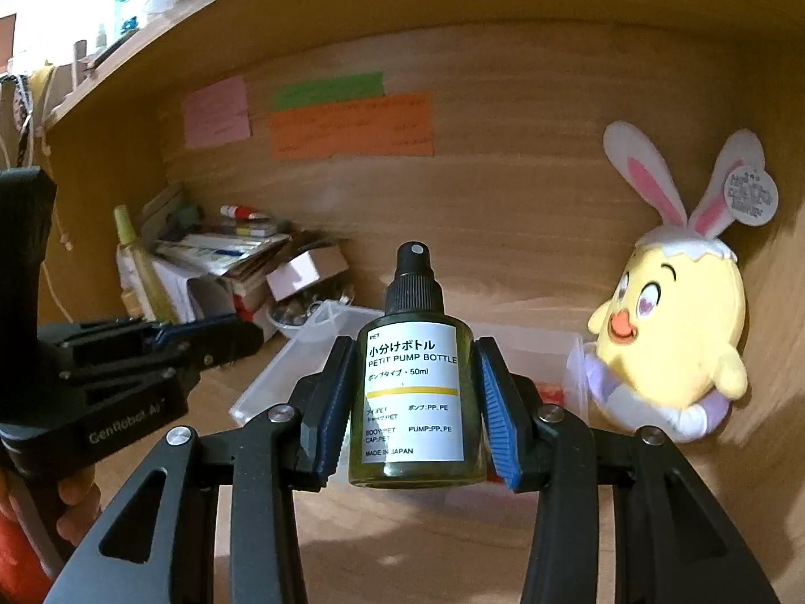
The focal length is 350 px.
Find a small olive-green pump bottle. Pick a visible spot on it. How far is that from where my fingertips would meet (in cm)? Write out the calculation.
Where the fingertips would meet: pixel (414, 358), depth ≈ 12.9 cm
Small olive-green pump bottle: pixel (416, 410), depth ≈ 8.7 cm
Ahead = object depth - fingertip depth = 8.7 - 12.9 = -4.2 cm
Right of the fingertips ≈ 0.0 cm
Down from the fingertips ≈ 0.3 cm
Distance = √(ahead² + right² + down²) = √((-4.2)² + 0.0² + 0.3²) = 4.2 cm
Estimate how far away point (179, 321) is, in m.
0.377
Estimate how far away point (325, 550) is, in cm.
19.1
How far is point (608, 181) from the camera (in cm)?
29.5
